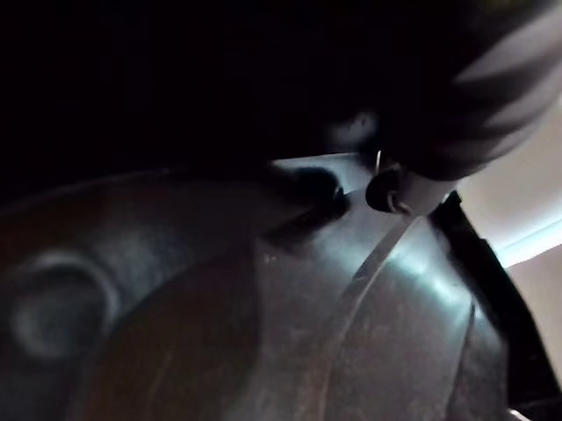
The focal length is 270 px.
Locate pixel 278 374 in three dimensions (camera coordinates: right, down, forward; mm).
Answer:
(-2, 37, 68)

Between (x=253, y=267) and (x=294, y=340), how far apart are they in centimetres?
2.3

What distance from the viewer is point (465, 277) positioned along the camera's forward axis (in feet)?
0.517

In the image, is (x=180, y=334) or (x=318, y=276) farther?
(x=318, y=276)

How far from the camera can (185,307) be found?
0.064 meters

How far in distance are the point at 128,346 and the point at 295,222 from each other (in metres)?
0.059

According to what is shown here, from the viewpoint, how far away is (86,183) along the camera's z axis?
61mm

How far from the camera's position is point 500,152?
0.072m

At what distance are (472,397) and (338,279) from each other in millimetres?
96

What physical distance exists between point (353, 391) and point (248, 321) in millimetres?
38

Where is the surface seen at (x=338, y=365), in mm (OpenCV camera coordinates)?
(15, 41, 80)

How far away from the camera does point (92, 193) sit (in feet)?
0.200

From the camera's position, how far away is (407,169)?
0.091m

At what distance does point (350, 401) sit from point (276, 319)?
3.1cm

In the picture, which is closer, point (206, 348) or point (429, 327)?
point (206, 348)

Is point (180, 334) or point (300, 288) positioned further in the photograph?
point (300, 288)

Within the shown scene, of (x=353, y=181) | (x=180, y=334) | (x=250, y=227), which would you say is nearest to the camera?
(x=180, y=334)

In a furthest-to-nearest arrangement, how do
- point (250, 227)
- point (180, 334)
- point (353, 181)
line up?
1. point (353, 181)
2. point (250, 227)
3. point (180, 334)

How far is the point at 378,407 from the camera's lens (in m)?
0.081

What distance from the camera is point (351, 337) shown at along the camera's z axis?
88mm

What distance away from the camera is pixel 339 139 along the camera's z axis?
0.098m

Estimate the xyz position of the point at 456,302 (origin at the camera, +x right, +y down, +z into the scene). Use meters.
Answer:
(0.085, 0.038, 0.138)

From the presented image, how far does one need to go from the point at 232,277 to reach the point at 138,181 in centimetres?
3.3
